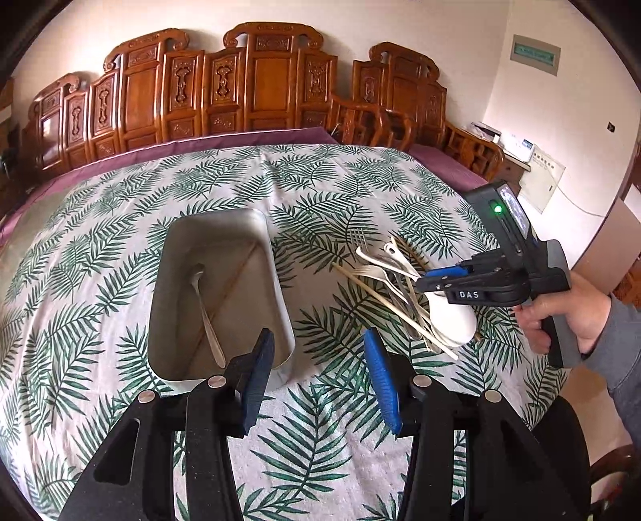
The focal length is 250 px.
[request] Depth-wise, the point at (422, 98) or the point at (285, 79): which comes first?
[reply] the point at (285, 79)
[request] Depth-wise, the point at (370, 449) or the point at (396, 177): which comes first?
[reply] the point at (370, 449)
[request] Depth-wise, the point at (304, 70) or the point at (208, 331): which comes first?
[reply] the point at (208, 331)
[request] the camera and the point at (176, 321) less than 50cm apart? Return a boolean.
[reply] true
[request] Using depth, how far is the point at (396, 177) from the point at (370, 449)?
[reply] 58.2cm
